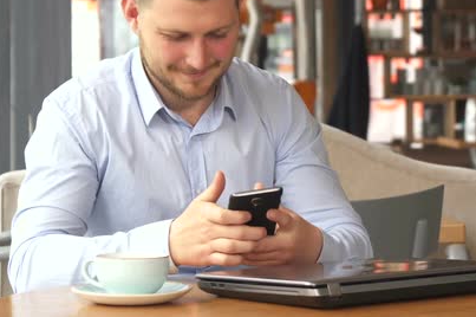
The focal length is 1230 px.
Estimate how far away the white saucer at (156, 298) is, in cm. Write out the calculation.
Edge pixels: (74, 294), (191, 288)
Actual span ≈ 14.6 cm
Span in the image = √((191 - 74)² + (294 - 288)²) = 117 px
Distance from the camera = focal length · actual span / span in the image = 1230 · 14.6 / 117 = 153.5 cm
